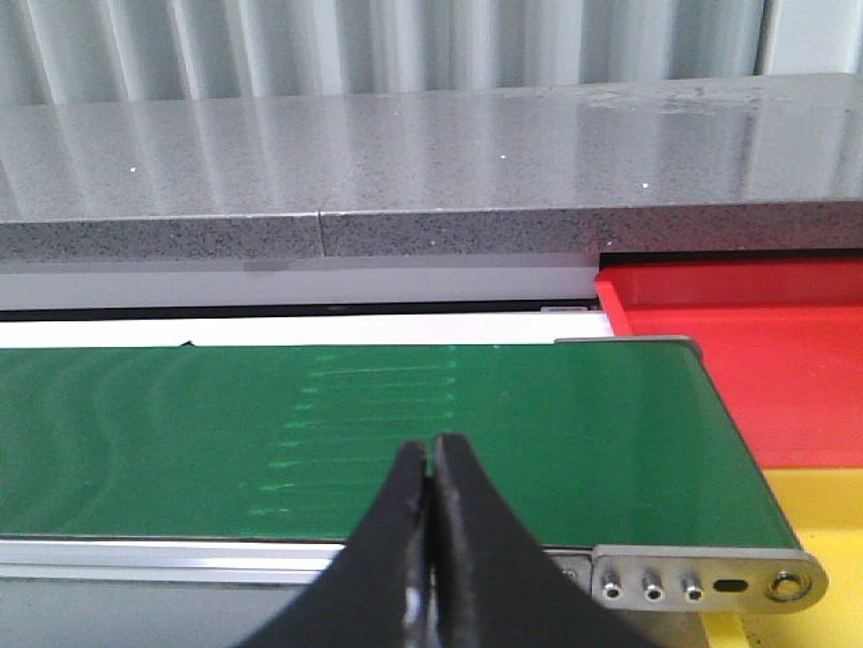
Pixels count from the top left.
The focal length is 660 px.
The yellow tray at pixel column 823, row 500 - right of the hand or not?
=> yes
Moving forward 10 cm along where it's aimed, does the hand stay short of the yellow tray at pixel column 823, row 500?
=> yes
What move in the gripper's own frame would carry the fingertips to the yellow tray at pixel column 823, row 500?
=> right by 18.8 cm, down by 12.8 cm, forward by 16.7 cm
